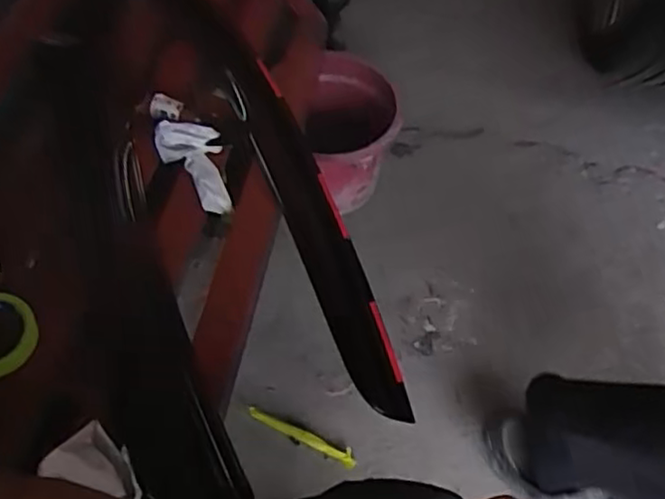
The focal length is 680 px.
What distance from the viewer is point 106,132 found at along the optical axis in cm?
107.0

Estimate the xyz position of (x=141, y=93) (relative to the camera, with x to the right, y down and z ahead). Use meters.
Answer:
(-0.279, -0.228, 0.985)

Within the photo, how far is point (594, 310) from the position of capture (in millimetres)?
1618

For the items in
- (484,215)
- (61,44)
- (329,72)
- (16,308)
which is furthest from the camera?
(484,215)

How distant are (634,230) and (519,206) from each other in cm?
28.6

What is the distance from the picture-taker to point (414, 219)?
73.39 inches

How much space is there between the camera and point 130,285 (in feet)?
2.59

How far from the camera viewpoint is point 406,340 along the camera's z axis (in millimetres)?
1365

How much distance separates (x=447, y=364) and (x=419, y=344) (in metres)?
0.07

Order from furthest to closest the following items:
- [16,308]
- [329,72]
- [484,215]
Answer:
[484,215] > [329,72] > [16,308]

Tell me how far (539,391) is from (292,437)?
43.5 centimetres

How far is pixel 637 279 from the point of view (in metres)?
1.59

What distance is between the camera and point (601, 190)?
5.887 feet

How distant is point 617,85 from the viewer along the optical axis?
6.427 ft

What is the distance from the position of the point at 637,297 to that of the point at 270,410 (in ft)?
2.92

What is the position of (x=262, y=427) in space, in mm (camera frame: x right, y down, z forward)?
(-125, 316, 1202)

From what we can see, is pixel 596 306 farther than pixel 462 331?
Yes

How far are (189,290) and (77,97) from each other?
501mm

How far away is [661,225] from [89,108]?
1352 millimetres

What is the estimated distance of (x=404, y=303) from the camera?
1.54m

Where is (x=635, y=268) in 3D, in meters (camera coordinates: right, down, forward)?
(0.721, 0.044, 1.612)

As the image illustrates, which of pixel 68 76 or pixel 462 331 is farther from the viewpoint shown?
pixel 462 331

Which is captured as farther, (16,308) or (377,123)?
(377,123)
